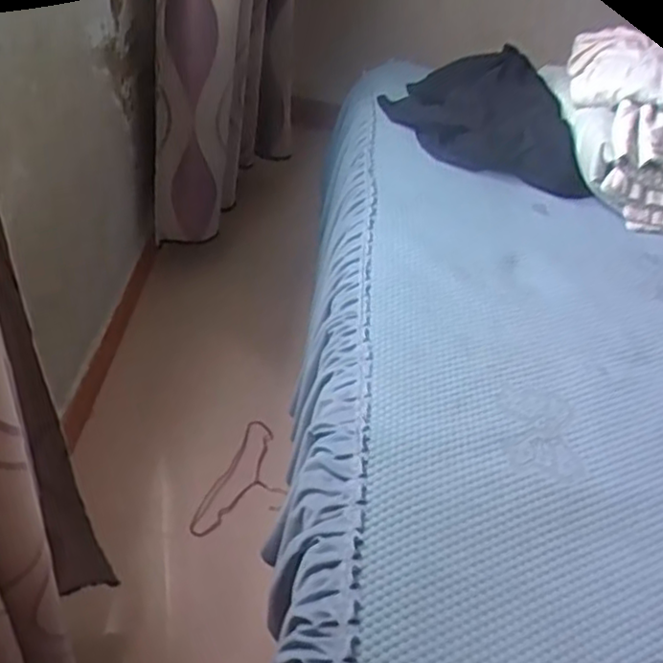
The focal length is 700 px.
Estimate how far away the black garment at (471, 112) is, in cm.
126.5
